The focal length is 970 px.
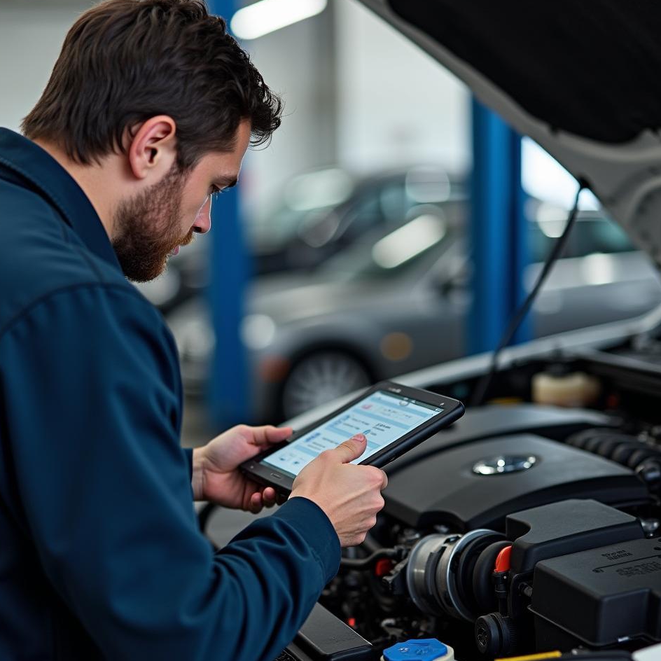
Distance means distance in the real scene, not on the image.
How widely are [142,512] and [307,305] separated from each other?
5081 millimetres

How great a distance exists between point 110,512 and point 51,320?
21cm

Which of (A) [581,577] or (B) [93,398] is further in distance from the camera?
(A) [581,577]

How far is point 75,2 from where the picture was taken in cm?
861

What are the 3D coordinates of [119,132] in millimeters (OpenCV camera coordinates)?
(-262, -246, 1211)

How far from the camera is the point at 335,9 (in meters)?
14.2

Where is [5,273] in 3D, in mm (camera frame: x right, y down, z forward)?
(-355, -62, 1065)

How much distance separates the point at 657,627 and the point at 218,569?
0.59m

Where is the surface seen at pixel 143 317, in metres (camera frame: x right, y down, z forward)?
(-0.21, -0.01, 1.09)

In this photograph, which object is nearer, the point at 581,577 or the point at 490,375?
the point at 581,577

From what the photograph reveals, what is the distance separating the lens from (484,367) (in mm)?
2605

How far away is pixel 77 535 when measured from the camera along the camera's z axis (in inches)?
39.3

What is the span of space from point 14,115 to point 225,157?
754cm

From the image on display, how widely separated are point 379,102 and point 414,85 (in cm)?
56

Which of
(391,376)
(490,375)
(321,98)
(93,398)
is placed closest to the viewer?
(93,398)

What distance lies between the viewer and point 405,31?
213cm

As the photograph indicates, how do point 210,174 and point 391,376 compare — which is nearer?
point 210,174

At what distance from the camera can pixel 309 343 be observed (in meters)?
5.78

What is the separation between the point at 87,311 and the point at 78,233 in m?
0.19

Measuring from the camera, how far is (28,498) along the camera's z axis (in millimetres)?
1025

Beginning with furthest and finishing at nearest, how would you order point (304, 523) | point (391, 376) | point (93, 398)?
point (391, 376) → point (304, 523) → point (93, 398)

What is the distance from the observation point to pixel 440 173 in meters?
8.03

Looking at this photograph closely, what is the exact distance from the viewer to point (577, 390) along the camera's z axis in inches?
99.4
